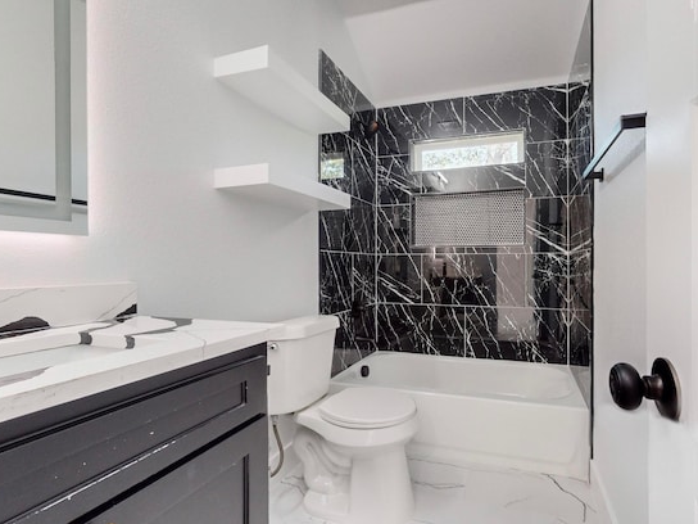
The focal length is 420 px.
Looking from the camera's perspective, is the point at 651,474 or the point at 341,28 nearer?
the point at 651,474

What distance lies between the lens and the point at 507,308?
2984 mm

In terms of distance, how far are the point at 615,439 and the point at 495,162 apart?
2.04 m

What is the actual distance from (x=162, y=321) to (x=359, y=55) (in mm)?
2440

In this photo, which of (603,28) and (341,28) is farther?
(341,28)

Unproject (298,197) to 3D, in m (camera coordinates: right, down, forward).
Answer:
(-0.22, -0.28, 1.85)

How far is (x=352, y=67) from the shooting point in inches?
113

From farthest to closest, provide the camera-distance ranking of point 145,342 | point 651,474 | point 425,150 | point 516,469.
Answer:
point 425,150 → point 516,469 → point 145,342 → point 651,474

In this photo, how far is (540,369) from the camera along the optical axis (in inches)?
110

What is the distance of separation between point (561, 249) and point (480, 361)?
0.95 metres

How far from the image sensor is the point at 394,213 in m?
3.28

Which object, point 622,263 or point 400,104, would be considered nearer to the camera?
point 622,263

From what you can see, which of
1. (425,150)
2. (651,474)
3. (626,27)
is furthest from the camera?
(425,150)

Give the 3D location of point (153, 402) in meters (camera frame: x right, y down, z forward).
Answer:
(-0.34, 0.24, 0.74)

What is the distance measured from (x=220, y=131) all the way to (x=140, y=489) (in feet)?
4.40

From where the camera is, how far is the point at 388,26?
107 inches

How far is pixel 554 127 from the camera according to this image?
2.89 meters

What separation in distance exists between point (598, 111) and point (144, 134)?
188cm

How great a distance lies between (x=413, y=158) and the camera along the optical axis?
3.26 metres

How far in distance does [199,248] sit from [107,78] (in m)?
0.60

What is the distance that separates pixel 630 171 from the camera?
4.46 ft

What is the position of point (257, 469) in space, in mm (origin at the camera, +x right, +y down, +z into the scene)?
(-219, 495, 1011)

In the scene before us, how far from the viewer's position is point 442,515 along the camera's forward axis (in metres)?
1.80
